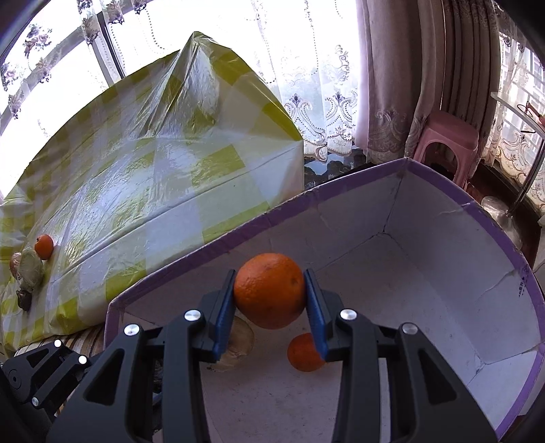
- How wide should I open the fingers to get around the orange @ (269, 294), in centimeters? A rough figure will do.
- I'd estimate 4 centimeters.
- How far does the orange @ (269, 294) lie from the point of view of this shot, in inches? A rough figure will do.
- Roughly 4 inches.
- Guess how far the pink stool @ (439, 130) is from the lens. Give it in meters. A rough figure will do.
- I'd estimate 0.62 meters.
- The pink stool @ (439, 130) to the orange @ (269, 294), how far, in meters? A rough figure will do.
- About 1.00 meters apart.
